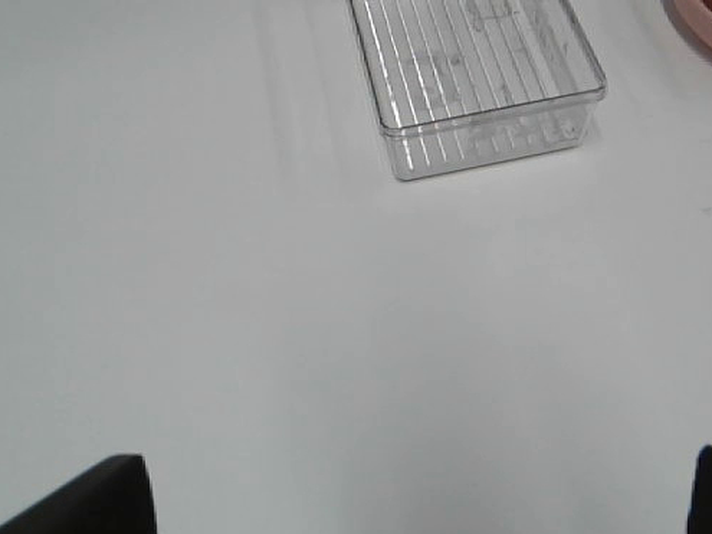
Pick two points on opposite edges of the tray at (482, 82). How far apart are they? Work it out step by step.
Real span ≈ 14.3 cm
Edges: (373, 91), (590, 47)
Span in pixels = √((590 − 373)² + (91 − 47)²) = 221 px
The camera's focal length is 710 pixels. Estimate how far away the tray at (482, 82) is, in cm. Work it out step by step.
Depth = focal length × real span / span in pixels = 710 × 14.3 / 221 = 45.9 cm
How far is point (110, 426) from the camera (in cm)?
36.7
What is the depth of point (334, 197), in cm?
43.5
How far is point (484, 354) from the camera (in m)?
0.380
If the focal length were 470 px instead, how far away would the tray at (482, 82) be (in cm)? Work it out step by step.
Depth = focal length × real span / span in pixels = 470 × 14.3 / 221 = 30.4 cm
